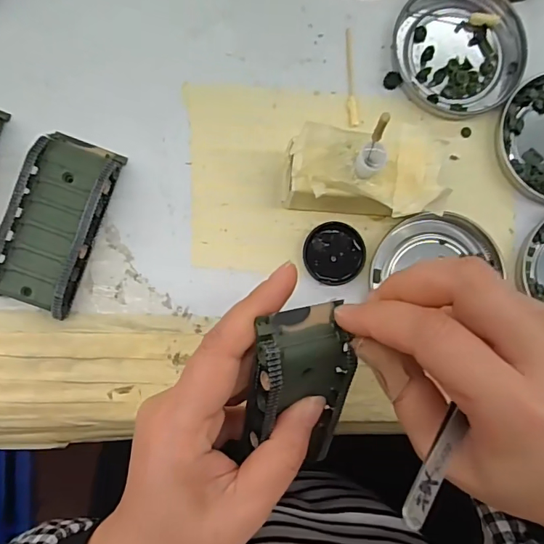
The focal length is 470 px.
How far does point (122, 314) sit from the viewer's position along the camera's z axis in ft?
0.874

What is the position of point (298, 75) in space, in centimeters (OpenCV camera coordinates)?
(1.6, -11.4, 29.7)

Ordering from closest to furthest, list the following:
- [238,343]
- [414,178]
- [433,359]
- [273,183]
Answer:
1. [433,359]
2. [238,343]
3. [414,178]
4. [273,183]

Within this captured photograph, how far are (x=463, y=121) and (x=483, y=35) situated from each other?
0.179 feet

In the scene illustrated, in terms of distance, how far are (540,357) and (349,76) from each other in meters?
0.208

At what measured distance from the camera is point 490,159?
0.297 metres

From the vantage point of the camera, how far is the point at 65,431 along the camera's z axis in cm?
25.7

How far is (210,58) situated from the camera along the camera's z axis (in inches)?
11.74

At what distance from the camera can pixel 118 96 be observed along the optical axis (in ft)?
0.952

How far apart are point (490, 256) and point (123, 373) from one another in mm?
226

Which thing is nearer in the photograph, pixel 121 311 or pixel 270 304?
pixel 270 304

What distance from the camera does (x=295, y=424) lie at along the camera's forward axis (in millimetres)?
194

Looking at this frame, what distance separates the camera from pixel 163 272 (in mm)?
273

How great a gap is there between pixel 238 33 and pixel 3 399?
0.250 meters

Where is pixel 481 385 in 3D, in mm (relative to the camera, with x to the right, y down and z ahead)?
(68, 38, 148)

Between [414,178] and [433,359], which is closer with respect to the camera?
[433,359]

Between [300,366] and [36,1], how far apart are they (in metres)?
0.267

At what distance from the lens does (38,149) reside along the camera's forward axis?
0.864 feet

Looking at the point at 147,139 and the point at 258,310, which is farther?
the point at 147,139

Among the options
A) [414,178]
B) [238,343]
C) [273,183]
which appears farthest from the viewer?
[273,183]

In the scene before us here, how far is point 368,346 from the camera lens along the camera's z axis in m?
0.180

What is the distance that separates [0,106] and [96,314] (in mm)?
130

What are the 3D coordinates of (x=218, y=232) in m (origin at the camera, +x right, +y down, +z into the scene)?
(-0.031, -0.021, 0.278)
